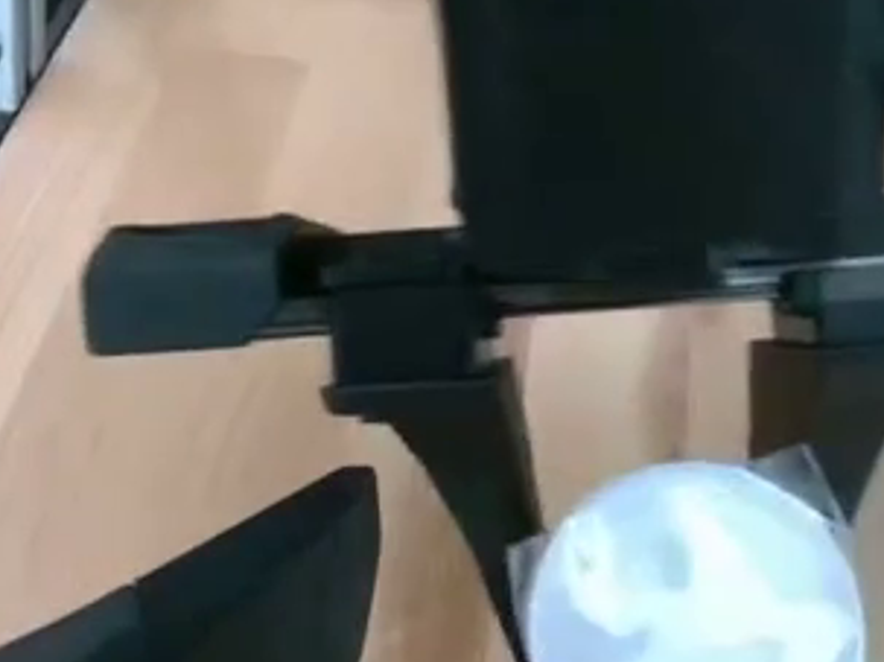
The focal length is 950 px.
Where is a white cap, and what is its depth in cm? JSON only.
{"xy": [692, 593], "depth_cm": 12.2}
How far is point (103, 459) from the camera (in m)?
0.249
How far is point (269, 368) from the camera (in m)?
0.266
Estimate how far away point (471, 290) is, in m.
0.148
